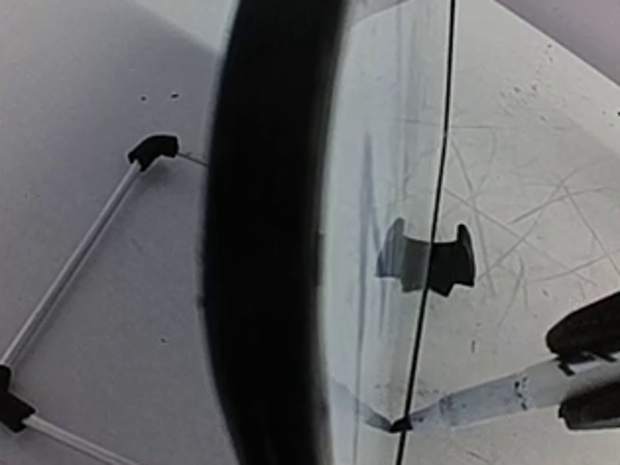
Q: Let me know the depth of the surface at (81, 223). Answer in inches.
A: 11in.
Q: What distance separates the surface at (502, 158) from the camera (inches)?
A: 17in.
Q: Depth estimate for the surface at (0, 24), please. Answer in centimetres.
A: 35cm.
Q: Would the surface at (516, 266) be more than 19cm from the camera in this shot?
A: Yep.
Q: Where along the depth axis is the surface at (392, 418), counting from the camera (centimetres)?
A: 27cm.
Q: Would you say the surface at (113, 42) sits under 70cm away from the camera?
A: Yep.
